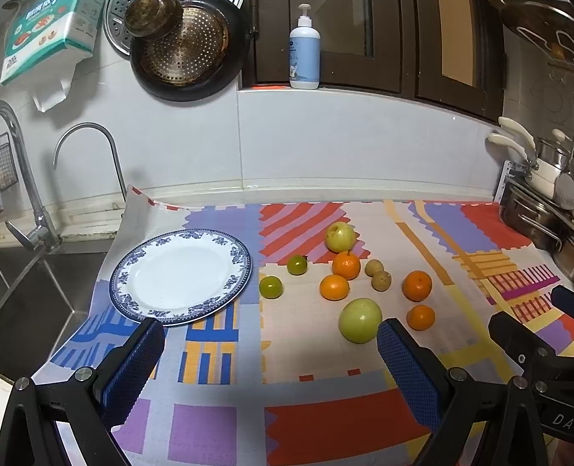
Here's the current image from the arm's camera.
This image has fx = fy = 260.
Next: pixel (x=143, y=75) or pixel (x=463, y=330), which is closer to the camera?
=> pixel (x=463, y=330)
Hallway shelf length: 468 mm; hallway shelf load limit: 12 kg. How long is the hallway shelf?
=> The hallway shelf is 468 mm long.
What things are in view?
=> Plate, fruits, pans, pots, bottle, sink, taps, cupboards, patterned cloth, tissue pack, black gripper
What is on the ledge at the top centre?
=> A pump bottle
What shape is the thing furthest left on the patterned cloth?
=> Oval
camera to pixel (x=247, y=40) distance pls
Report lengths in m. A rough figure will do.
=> 0.37 m
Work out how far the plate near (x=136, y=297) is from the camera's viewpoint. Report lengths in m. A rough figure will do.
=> 0.31 m
